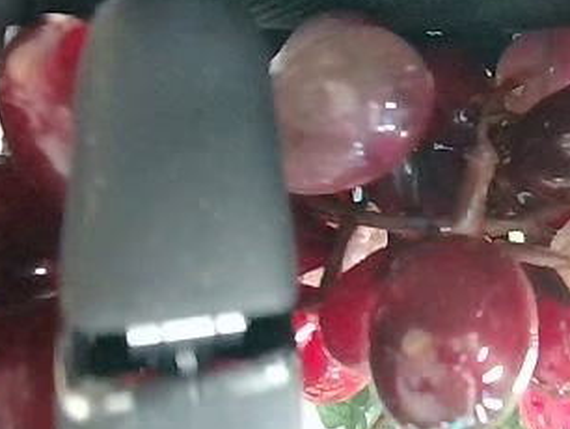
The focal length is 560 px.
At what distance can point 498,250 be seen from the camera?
3.31 inches

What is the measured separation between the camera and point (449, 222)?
0.333 feet

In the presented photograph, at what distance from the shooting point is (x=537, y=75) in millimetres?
93

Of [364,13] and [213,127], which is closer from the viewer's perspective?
[213,127]

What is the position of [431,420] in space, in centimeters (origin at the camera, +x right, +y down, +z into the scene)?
(2.1, 2.9, 7.9)

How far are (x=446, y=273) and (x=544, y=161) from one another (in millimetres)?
25

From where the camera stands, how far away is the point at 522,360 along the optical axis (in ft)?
0.256

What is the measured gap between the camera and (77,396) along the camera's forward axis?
0.060 m

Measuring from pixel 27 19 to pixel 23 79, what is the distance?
28mm

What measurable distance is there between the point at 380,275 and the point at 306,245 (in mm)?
20

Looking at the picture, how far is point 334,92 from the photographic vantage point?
91 millimetres

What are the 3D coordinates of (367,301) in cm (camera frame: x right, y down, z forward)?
(1.5, 1.6, 10.4)

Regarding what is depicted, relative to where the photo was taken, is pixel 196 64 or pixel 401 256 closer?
pixel 196 64

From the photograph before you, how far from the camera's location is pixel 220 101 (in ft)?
0.214

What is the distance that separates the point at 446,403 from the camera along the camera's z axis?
0.256 feet

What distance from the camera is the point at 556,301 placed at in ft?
0.299

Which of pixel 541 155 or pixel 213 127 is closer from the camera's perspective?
pixel 213 127

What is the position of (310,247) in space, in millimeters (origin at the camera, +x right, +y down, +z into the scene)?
(5, 6, 116)

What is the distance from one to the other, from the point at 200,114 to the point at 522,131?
0.053 metres

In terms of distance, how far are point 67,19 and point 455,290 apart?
7.0 centimetres

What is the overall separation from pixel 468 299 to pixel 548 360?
28 millimetres
